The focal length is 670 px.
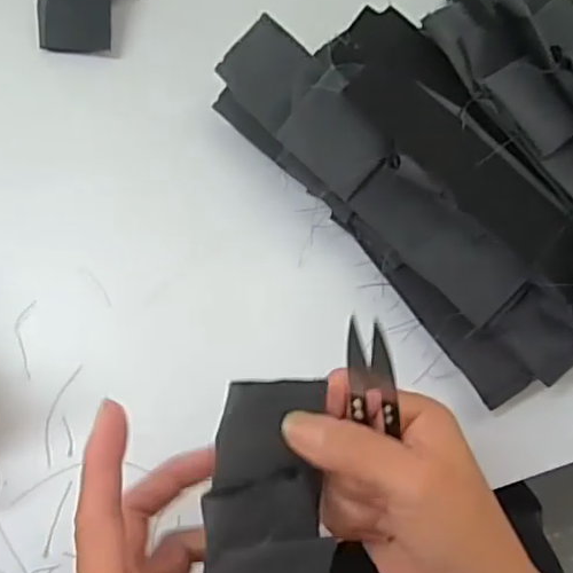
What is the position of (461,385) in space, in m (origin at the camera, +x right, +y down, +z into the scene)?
(0.102, 0.058, 0.384)

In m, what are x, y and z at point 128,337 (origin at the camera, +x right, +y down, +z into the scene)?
(-0.090, 0.030, 0.385)

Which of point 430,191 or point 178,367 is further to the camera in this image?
point 178,367

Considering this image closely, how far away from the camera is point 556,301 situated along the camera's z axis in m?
0.349

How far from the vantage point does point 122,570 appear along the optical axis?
22.8 cm

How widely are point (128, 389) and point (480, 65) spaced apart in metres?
0.265

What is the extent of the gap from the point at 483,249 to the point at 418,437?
137 millimetres

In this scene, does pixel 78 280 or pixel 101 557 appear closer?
pixel 101 557

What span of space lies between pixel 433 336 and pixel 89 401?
19.7 cm

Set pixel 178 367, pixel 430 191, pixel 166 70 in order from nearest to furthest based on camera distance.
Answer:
pixel 430 191, pixel 178 367, pixel 166 70

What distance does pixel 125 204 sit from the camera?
0.403 m

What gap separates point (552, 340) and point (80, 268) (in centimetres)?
26.9

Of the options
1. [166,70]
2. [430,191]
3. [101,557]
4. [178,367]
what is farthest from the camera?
[166,70]

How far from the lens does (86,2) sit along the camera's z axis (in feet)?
1.341

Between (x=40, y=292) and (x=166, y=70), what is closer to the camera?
(x=40, y=292)

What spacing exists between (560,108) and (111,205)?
25.9cm

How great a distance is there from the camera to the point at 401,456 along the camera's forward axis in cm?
23.5

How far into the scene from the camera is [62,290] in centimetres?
38.5

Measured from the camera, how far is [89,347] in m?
0.380

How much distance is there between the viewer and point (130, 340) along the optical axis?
0.384 metres

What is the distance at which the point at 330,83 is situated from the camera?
1.182ft

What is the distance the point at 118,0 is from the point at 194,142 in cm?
9.8

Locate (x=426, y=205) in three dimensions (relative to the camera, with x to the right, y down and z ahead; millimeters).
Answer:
(73, -41, 353)
